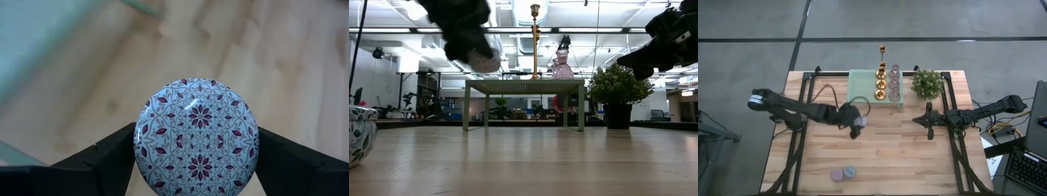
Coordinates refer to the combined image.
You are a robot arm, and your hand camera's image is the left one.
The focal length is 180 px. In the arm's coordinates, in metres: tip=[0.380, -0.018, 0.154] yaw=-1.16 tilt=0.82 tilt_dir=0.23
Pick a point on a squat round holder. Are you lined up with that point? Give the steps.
Squat round holder: pixel (196, 133)
Going straight down, the gripper lands at: (192, 130)
Offset right in the image ~ -0.005 m, after correcting for the viewing angle (in raw pixels, the point is right of the landing spot)
Offset up in the image ~ -0.009 m
Image right, in the arm's axes = (cos(yaw), sin(yaw)) = (cos(-1.16), sin(-1.16)) = (0.399, -0.917)
Image up, in the arm's axes = (-sin(yaw), cos(yaw)) = (0.917, 0.399)
Move = offset right * image right + offset up * image up = -0.005 * (0.399, -0.917) + (-0.009) * (0.917, 0.399) = (-0.010, 0.001) m
Target = tip + move = (0.380, -0.018) + (-0.010, 0.001) = (0.370, -0.017) m
Distance to move = sqrt((-0.010)**2 + 0.001**2) = 0.010 m
Lined up (within 0.02 m)? 0.010 < 0.02, so yes
